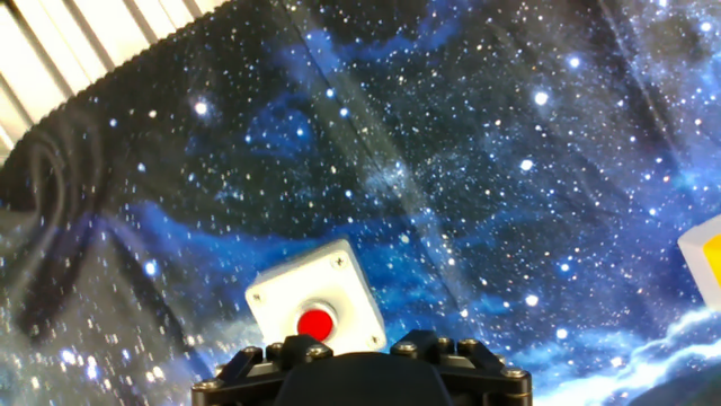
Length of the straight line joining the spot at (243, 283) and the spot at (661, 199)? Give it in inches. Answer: 13.8 inches.
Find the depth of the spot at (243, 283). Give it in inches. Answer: 16.6 inches.
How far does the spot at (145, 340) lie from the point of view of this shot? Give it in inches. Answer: 16.7 inches.
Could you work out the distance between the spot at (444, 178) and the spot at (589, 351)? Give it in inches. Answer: 7.6 inches.
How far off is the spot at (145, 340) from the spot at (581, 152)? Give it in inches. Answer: 15.3 inches.
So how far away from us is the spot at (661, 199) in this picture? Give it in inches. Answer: 16.4 inches.
